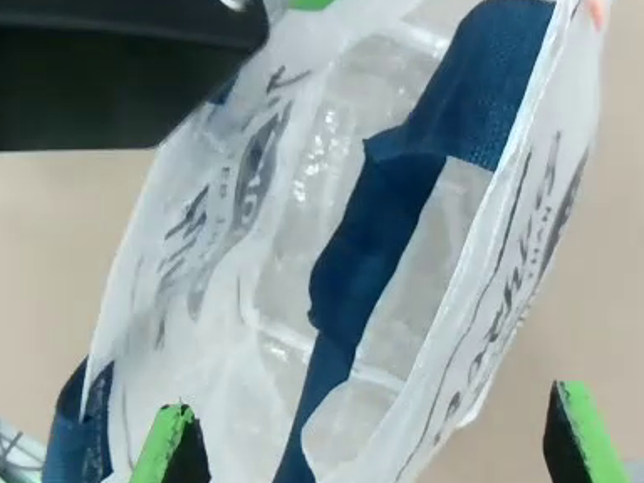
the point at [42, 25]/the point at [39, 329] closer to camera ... the point at [42, 25]
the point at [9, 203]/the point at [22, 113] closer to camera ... the point at [22, 113]
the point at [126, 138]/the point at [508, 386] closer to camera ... the point at [126, 138]
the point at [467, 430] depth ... 16.0in
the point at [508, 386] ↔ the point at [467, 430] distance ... 1.7in
